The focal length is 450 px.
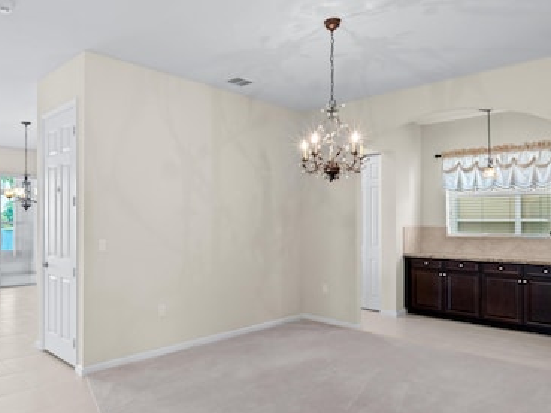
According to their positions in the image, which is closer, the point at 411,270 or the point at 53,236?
the point at 53,236

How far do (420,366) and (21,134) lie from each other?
709cm

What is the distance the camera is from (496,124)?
262 inches

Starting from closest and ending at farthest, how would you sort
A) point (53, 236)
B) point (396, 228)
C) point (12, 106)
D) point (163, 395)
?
point (163, 395)
point (53, 236)
point (12, 106)
point (396, 228)

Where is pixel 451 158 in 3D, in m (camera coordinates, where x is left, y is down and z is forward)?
(-2.53, -0.69, 6.97)

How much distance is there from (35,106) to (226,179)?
285 centimetres

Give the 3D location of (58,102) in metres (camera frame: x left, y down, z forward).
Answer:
(2.17, -1.04, 4.24)

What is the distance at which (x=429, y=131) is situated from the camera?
723cm

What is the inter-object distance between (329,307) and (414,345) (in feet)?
4.08

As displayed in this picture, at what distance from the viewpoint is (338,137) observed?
6.06m

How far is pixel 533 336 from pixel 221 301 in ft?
12.3

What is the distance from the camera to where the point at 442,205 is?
7.11m

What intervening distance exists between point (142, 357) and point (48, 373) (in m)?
0.88

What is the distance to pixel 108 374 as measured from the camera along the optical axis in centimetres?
376

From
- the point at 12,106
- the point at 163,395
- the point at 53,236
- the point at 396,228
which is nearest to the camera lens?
the point at 163,395

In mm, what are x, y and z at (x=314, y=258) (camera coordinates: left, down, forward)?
(-500, 722, 6200)

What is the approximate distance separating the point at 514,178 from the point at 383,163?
1671mm

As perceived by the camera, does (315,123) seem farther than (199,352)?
Yes

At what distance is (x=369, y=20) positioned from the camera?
3583 millimetres

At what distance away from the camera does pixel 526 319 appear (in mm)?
5830

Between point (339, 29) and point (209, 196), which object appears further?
point (209, 196)

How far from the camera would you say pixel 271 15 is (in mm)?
3424

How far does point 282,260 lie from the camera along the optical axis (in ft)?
19.6
